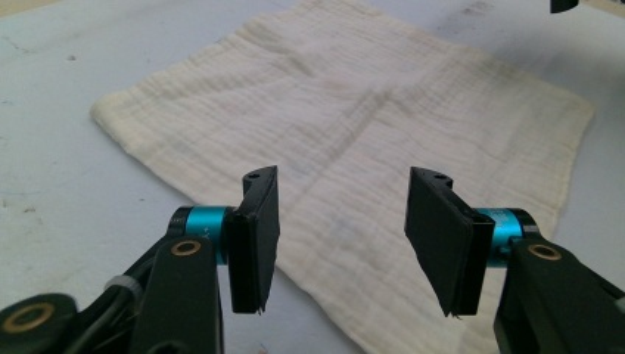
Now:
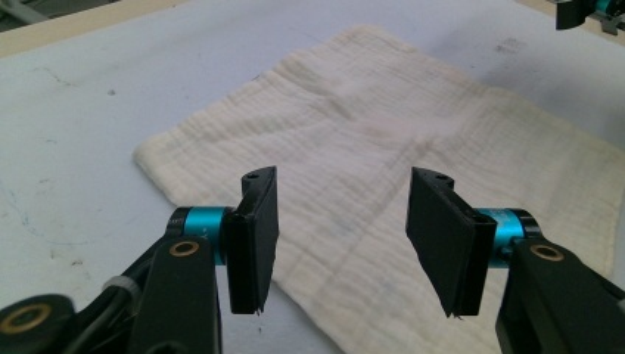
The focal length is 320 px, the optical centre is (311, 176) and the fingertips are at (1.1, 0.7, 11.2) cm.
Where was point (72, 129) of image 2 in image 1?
[30, 91]
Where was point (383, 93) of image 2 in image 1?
[346, 52]
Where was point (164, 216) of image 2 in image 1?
[119, 165]
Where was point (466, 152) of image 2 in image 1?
[426, 102]
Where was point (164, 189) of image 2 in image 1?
[120, 141]
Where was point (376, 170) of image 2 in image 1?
[333, 118]
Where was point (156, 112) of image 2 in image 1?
[116, 74]
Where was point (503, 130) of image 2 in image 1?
[465, 82]
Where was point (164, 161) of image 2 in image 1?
[121, 116]
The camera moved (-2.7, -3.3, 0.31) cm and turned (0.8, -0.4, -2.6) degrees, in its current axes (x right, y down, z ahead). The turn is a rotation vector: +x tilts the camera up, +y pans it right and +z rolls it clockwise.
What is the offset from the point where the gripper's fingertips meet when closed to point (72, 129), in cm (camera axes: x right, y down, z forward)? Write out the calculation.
Match in image 1: (30, 91)
Lens distortion: small
Corrected for the turn = (30, 91) rotated by (-0.8, 0.4, 2.6) degrees = (39, 84)
Shift in y = 84 - 129 = -45 px
Pixels from centre = 84 - 176 = -92 px
Depth = (focal length * move down - pixels from centre * move ahead) / shift = (320 * (-3.3) - (-92) * 0.31) / (-45) = (-1056 - (-28.52)) / (-45) = -1027.48 / (-45) = 22.8 cm
Right of the camera = (x - centre x) * depth / focal length = (72 - 311) * 22.8 / 320 = -17.0 cm
Down from the camera = (y - centre y) * depth / focal length = (129 - 176) * 22.8 / 320 = -3.3 cm
From the fingertips = (right, down, depth) - fingertips = (-17.0, -3.3, 22.8) - (1.1, 0.7, 11.2) = (-18.1, -4.0, 11.6) cm
Would closing now pinch that exact spot? no
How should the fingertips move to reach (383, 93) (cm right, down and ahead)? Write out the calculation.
Match in image 1: (346, 52)
Lens distortion: small
Corrected for the turn = (346, 52) rotated by (-0.8, 0.4, 2.6) degrees = (354, 59)
Shift in y = 59 - 93 = -34 px
Pixels from centre = 59 - 176 = -117 px
Depth = (focal length * move down - pixels from centre * move ahead) / shift = (320 * (-3.3) - (-117) * 0.31) / (-34) = (-1056 - (-36.27)) / (-34) = -1019.73 / (-34) = 30.0 cm
Right of the camera ~ 6.9 cm
Down from the camera ~ -7.7 cm
From the fingertips = (right, down, depth) - fingertips = (6.9, -7.7, 30.0) - (1.1, 0.7, 11.2) = (5.8, -8.4, 18.8) cm
Would closing now pinch that exact spot? no
